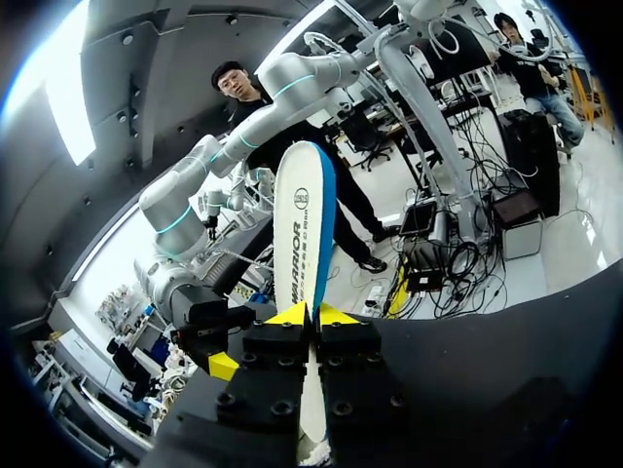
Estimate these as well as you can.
Estimate, in the real 3D scene, the distance from point (271, 84) to point (163, 268). Tell me briefly.
Answer: About 45.3 cm apart.
Note to self: check how much farther point (447, 314) is from the camera than point (163, 268). Tell me briefly.
Answer: Something like 48.5 cm.
Which lies at the greater depth: point (476, 209) or point (267, 210)? Tell me briefly.
Answer: Point (267, 210) is deeper.
From this vantage point, how far off is point (158, 349)? Tell me briefly.
Answer: That's 257.1 cm.
Is point (156, 139) more in the foreground than point (271, 84)? Answer yes or no.
Answer: no
